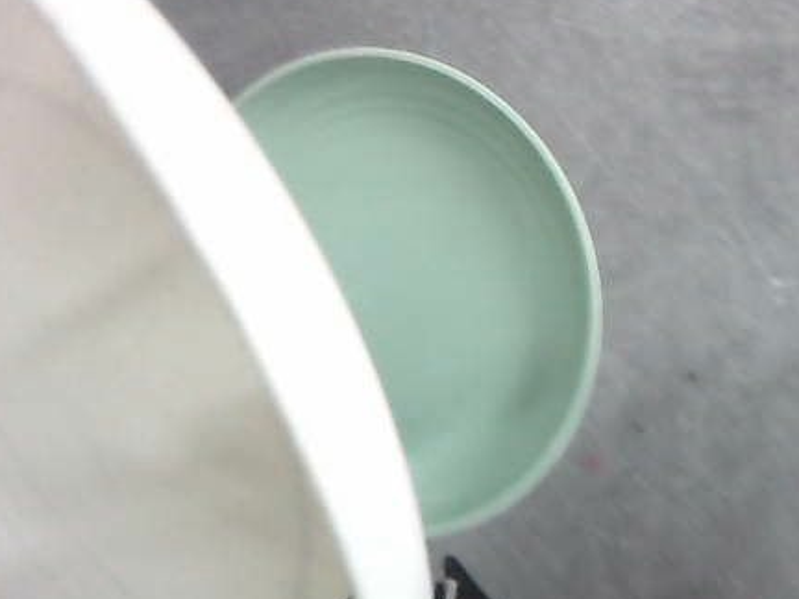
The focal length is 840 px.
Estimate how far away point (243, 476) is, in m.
0.149
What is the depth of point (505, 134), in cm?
30.7
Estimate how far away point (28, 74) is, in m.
0.131
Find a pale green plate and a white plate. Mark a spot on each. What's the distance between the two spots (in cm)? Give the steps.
Pale green plate: pixel (442, 213), depth ≈ 34.7 cm
White plate: pixel (93, 387), depth ≈ 16.4 cm
Gap in the image plane ≈ 10.3 cm
Depth gap = 34.7 − 16.4 = 18.3 cm
Total distance = √(gap in the image plane² + depth gap²) = √(10.3² + 18.3²) = 21.0 cm
